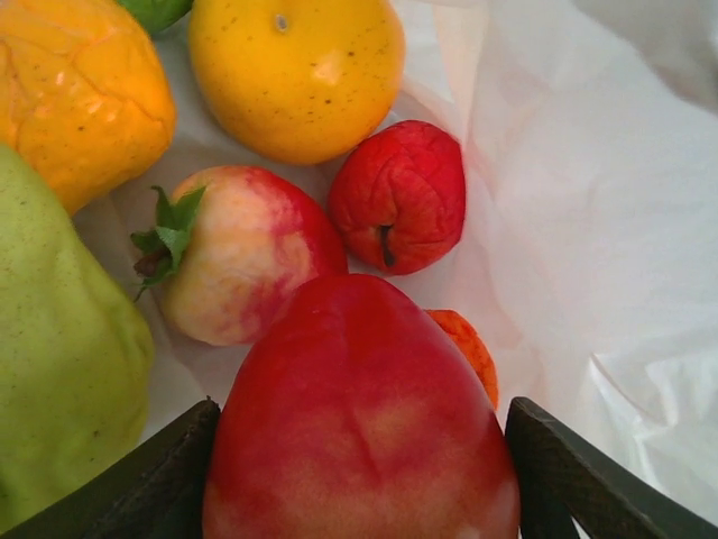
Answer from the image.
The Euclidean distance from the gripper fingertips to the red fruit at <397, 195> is 93 millimetres.
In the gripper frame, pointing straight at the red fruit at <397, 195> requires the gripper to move up.
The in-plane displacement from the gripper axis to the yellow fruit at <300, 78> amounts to 20 millimetres left and 63 millimetres up.
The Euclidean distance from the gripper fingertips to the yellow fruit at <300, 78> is 108 millimetres.
